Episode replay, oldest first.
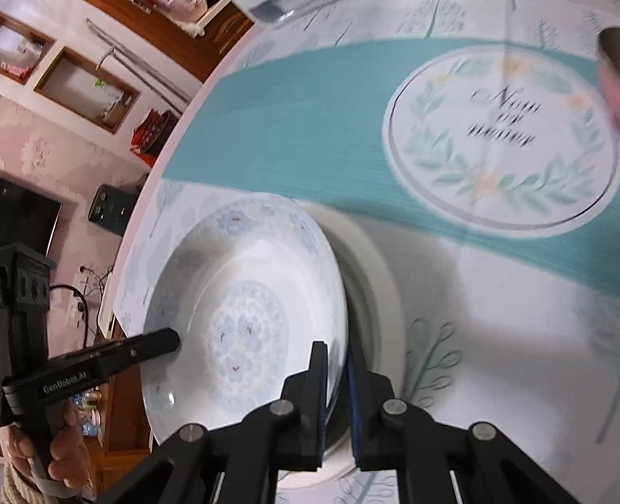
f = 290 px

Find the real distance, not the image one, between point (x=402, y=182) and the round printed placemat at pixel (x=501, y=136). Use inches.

3.4

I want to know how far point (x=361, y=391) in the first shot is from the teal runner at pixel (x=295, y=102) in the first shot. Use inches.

12.3

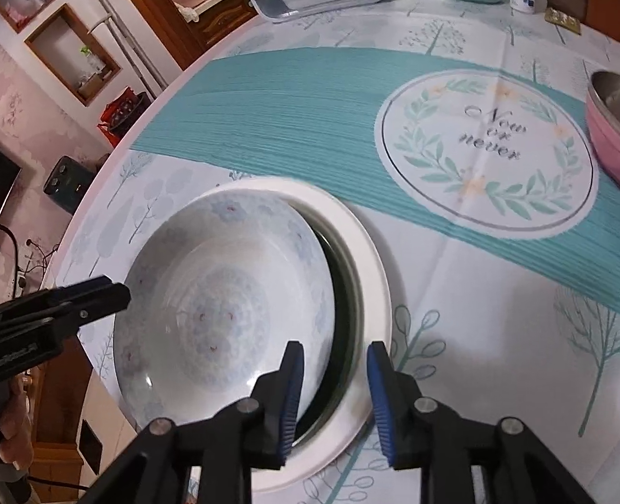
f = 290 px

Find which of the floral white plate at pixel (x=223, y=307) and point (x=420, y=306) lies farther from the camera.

floral white plate at pixel (x=223, y=307)

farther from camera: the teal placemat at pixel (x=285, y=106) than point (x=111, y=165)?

No

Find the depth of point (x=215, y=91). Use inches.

14.5

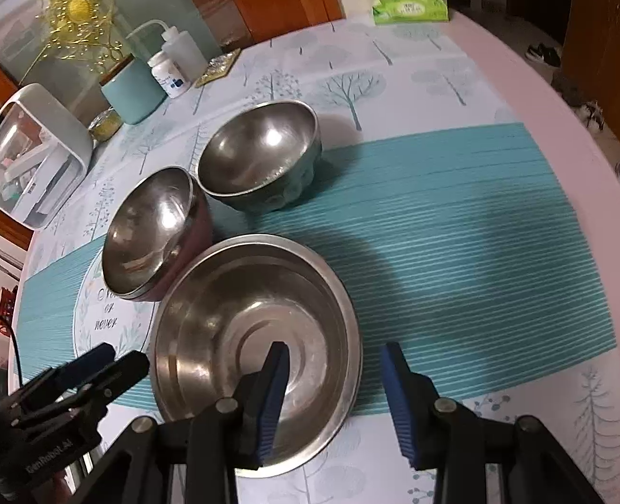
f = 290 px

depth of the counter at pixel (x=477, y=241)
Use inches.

7.5

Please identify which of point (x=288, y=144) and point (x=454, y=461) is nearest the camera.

point (x=454, y=461)

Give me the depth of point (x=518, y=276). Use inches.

6.7

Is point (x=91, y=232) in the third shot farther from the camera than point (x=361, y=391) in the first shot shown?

Yes

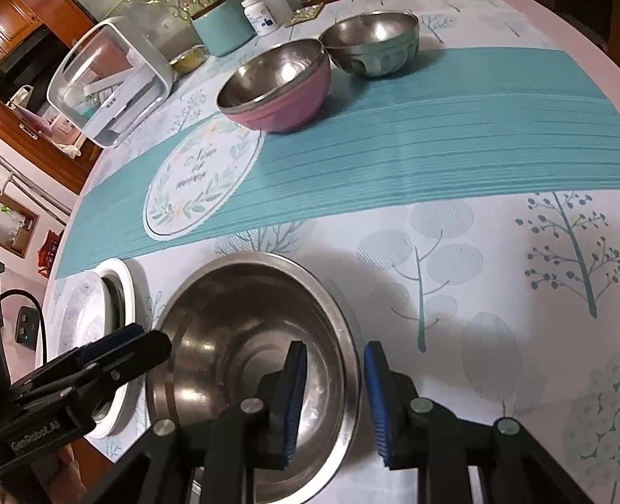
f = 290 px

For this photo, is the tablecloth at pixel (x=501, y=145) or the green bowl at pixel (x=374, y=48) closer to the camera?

tablecloth

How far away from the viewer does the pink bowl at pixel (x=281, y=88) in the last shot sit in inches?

8.7

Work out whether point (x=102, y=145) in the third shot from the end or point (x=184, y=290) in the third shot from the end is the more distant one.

point (x=102, y=145) in the third shot from the end

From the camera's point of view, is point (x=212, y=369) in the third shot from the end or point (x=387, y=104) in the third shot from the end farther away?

point (x=387, y=104) in the third shot from the end

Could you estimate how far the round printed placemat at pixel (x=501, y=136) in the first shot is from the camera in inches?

6.6

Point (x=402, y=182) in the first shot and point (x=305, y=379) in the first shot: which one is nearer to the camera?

point (x=305, y=379) in the first shot

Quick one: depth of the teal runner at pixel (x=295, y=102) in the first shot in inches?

12.1

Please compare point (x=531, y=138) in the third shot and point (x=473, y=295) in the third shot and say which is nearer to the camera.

point (x=473, y=295) in the third shot

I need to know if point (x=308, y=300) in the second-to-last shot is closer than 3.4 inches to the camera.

No

